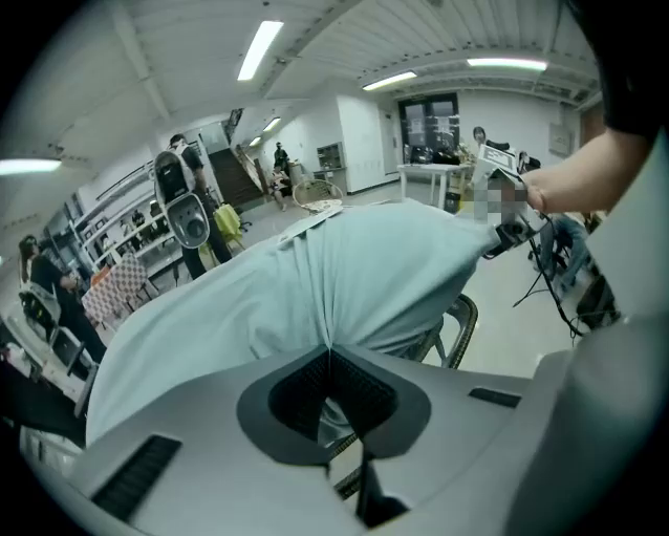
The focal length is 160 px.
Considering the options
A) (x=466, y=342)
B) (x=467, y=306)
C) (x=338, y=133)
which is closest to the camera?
(x=466, y=342)

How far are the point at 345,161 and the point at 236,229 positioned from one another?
2951 mm

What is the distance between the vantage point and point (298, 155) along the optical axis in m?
4.34

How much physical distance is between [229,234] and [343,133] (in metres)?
3.27

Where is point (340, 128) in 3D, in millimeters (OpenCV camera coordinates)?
(148, -3165, 2893)

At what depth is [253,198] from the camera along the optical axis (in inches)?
192.14

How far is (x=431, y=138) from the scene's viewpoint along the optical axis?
354.1 centimetres

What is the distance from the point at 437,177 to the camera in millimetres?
3835

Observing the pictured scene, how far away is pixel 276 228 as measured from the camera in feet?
8.94

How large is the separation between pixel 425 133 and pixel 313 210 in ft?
16.67

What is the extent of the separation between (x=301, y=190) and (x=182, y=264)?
10.711 feet

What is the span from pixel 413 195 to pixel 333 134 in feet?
7.68

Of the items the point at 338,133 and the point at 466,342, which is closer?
the point at 466,342

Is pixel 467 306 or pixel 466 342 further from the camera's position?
pixel 467 306

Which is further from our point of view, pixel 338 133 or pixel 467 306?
pixel 338 133

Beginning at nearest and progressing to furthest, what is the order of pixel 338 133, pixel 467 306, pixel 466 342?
1. pixel 466 342
2. pixel 467 306
3. pixel 338 133

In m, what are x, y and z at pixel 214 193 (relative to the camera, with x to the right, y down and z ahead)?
(-3.832, -2.396, 4.039)

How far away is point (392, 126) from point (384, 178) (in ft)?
5.72

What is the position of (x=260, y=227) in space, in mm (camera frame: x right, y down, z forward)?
(-1475, -820, 2931)

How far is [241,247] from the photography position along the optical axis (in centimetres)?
225.2

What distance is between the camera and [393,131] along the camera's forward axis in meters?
3.79

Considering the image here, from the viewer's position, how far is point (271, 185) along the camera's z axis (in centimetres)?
345.1

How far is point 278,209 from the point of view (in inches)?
148.10
